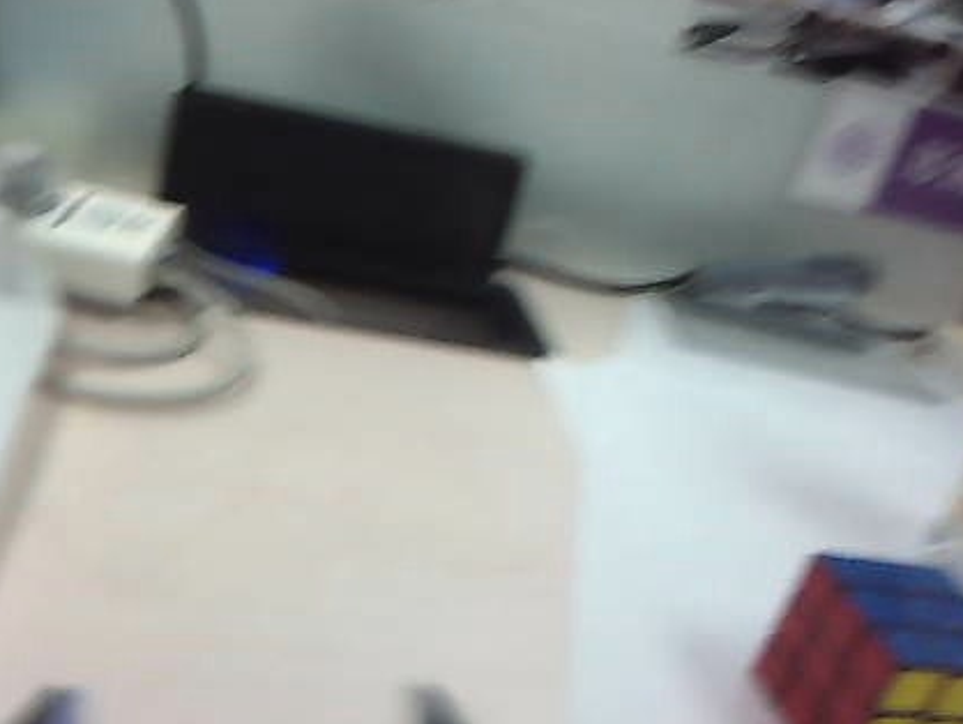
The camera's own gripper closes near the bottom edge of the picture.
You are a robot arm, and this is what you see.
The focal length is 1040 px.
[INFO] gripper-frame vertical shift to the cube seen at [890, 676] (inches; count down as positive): 7.6
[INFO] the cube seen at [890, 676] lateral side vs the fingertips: right
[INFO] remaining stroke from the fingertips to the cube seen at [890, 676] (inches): 6.7
